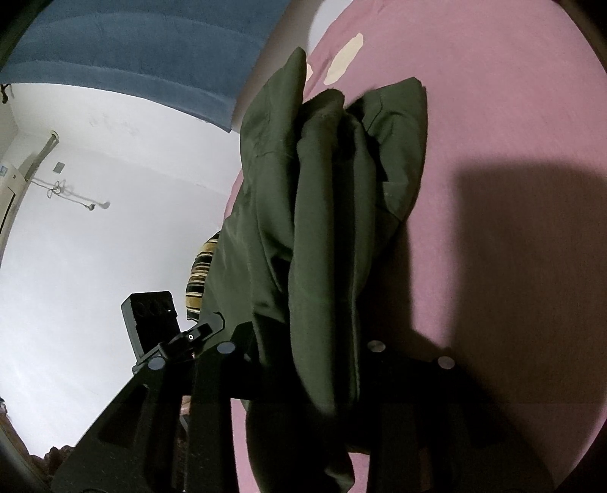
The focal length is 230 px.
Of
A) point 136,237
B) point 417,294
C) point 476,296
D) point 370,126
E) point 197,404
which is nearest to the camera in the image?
point 197,404

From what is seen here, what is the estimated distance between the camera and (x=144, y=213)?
1156 mm

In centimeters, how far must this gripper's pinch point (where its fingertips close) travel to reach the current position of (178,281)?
127.4

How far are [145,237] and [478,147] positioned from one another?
1.453m

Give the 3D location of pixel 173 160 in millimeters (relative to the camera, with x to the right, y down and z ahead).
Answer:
(-758, -499, 1145)

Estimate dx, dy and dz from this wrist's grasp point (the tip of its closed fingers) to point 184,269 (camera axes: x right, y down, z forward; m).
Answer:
(-0.682, 0.092, 1.082)

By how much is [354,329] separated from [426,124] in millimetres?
123

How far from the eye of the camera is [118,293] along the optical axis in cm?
96.7

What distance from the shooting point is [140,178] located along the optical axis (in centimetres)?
117.4

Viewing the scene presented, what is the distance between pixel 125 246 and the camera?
105.1 centimetres

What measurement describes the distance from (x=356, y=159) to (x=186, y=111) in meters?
0.968

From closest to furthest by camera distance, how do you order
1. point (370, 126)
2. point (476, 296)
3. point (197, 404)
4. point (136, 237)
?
point (197, 404) < point (476, 296) < point (370, 126) < point (136, 237)

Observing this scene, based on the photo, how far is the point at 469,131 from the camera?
8.6 cm

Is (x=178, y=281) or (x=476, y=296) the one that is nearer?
(x=476, y=296)

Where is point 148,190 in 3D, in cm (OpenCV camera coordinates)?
(-96.6, -34.6, 119.0)

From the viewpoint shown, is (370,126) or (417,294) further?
(370,126)

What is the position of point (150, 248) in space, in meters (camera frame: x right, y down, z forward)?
(-0.883, 0.009, 1.132)

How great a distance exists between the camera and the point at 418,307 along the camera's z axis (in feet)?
0.319

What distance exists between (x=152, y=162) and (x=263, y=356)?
1.528 meters

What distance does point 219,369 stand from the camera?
0.067 meters

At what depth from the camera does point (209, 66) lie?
0.517 m

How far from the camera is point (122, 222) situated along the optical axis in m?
1.070

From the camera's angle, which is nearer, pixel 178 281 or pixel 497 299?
pixel 497 299

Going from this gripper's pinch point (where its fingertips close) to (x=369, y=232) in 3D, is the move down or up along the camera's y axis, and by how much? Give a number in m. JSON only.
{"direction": "up", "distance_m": 0.043}

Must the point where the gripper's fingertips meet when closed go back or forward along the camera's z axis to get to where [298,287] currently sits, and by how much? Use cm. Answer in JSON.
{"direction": "back", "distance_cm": 4.4}

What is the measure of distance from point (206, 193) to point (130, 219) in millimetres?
521
